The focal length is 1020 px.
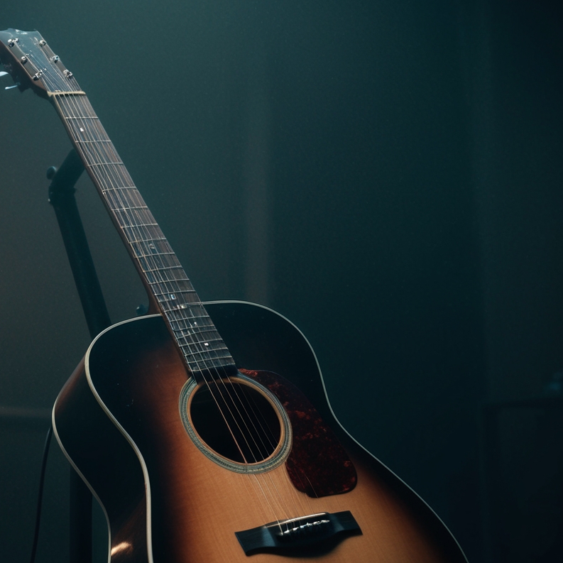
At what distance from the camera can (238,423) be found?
1.35 meters

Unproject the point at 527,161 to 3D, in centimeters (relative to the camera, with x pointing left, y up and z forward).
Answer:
(-107, 52, 457)

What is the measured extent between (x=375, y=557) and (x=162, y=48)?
2667mm

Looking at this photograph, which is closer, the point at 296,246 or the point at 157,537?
the point at 157,537

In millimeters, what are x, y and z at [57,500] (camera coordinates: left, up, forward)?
(681, -668, 3033)

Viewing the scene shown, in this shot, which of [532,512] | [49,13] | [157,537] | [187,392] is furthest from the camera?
[532,512]

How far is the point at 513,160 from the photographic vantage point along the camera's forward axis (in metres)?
4.55

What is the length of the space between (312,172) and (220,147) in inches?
17.5

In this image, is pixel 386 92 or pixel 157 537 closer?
pixel 157 537

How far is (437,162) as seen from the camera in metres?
4.44

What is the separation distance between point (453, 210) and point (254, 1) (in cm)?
125

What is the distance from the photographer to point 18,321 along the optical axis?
10.1 feet

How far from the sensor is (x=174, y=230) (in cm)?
344

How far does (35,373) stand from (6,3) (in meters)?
1.17

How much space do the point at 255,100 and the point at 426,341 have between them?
122 cm

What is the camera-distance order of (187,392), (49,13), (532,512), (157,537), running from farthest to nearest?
(532,512), (49,13), (187,392), (157,537)

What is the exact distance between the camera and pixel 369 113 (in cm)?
427

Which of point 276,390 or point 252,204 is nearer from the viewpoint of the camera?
point 276,390

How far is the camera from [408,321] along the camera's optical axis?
4.17 meters

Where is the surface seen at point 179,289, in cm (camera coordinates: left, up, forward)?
(15, -1, 149)

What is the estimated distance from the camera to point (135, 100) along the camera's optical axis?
346 centimetres

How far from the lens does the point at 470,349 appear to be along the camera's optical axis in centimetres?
438

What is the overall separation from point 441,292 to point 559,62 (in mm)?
1227
